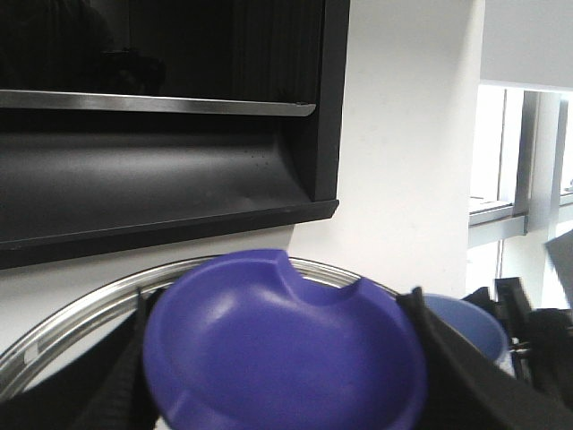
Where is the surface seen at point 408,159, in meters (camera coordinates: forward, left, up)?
(0.678, -0.187, 0.059)

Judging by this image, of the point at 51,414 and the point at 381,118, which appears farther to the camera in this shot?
the point at 381,118

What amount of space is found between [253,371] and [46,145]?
34.6cm

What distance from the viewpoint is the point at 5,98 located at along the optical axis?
0.312 m

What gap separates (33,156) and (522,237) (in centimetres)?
169.8

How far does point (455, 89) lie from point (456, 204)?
0.195m

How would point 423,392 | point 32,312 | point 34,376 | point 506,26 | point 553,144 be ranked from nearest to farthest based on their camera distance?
point 423,392
point 34,376
point 32,312
point 506,26
point 553,144

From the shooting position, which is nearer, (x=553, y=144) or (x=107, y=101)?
(x=107, y=101)

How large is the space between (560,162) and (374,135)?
1237 mm

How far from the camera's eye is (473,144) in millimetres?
770

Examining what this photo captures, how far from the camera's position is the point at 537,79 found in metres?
1.108

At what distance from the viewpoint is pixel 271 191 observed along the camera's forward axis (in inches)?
18.76

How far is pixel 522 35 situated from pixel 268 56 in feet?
2.687

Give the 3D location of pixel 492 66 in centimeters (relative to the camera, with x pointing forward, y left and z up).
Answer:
(99.3, -45.9, 29.1)

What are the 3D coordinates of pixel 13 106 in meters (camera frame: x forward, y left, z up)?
(0.316, 0.194, 0.065)

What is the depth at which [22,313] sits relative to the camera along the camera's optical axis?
1.292ft

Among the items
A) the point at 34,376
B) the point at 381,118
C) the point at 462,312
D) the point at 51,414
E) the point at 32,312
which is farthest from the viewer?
the point at 381,118

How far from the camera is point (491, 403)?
0.068 m

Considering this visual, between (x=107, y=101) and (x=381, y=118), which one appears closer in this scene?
(x=107, y=101)

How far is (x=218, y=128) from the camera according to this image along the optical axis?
465mm

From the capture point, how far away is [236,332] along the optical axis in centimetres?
9.6

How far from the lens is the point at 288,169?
0.501 metres

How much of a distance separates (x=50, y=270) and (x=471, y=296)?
0.359 meters
